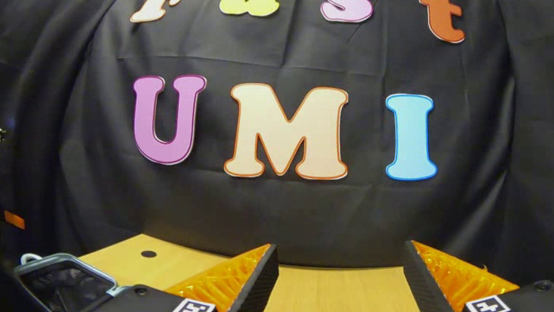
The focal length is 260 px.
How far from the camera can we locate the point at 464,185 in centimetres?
69.9

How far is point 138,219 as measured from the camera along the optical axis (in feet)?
2.598

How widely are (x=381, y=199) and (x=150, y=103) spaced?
0.814 metres

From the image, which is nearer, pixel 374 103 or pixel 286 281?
pixel 286 281

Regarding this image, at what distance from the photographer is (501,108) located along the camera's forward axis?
0.686 meters

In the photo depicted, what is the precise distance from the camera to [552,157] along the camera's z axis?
482mm

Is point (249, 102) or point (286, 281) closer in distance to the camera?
point (286, 281)

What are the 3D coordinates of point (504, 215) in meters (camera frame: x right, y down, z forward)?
(0.859, 0.306, 0.670)

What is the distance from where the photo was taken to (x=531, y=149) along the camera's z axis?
58.0 cm

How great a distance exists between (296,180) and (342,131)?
216 mm

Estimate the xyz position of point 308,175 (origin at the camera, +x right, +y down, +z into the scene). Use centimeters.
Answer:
(9.1, 6.6, 74.6)

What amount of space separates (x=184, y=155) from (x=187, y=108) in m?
0.156

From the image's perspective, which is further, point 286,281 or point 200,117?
point 200,117

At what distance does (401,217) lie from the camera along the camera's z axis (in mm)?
716

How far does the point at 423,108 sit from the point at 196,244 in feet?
3.012

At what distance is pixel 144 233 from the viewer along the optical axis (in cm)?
81.0

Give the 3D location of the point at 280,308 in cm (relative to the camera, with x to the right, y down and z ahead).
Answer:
(-2.1, 42.4, 52.3)

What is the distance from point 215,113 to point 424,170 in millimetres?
687

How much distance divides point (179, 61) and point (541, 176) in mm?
1363

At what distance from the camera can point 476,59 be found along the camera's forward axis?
2.269 feet

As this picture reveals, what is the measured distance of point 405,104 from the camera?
722mm
